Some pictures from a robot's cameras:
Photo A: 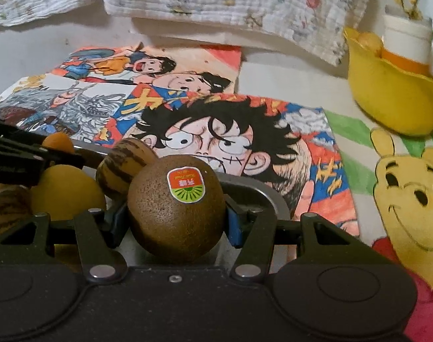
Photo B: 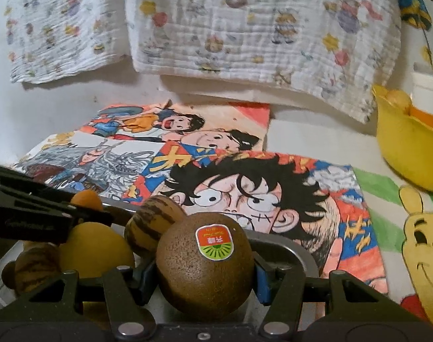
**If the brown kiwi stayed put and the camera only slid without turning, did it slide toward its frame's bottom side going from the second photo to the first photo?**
yes

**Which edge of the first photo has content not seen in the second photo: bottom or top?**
bottom

